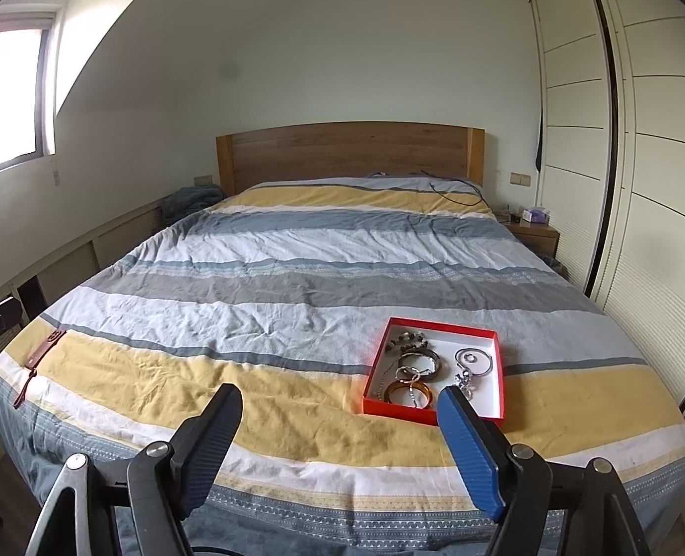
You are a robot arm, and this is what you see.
Estimate depth: the surface at (x=242, y=476). [inches]
approximately 12.0 in

Depth to the surface at (x=306, y=378), please. [inches]
approximately 19.1 in

Let me know whether the surface at (x=301, y=91) is farther from the camera than 47 in.
yes

What's the camera depth reading for the surface at (x=109, y=416), in inches?
approximately 14.4 in

The surface at (x=242, y=476) from the surface at (x=376, y=327), distance, in inches?
approximately 15.0 in

Can you tell how far the surface at (x=332, y=513) is from the camera, in inches?
approximately 10.5 in

What distance separates the surface at (x=376, y=327) from the camera, in inches?
approximately 23.6 in

